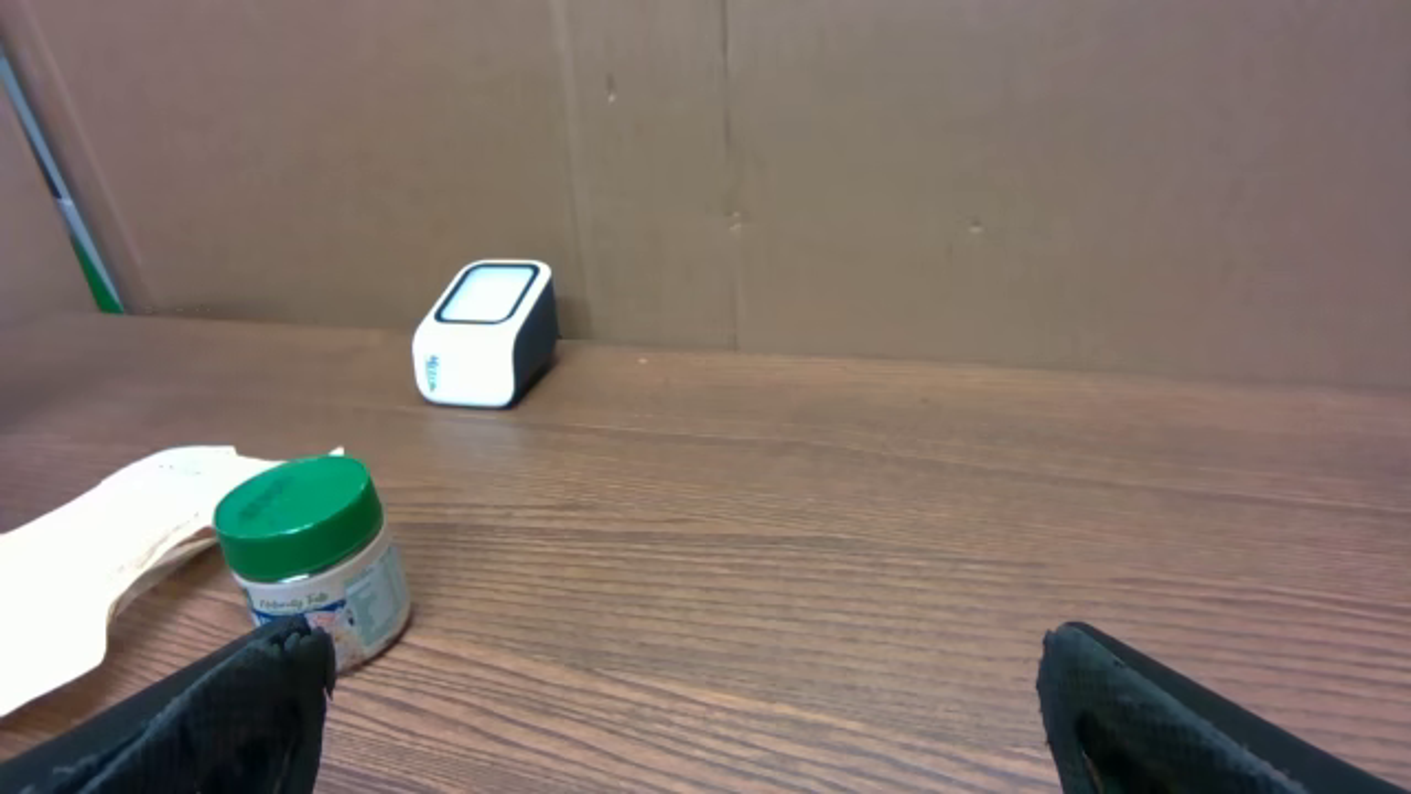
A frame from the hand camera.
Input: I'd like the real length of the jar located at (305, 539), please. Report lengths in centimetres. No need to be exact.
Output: 10
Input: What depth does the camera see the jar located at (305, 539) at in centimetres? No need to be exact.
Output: 30
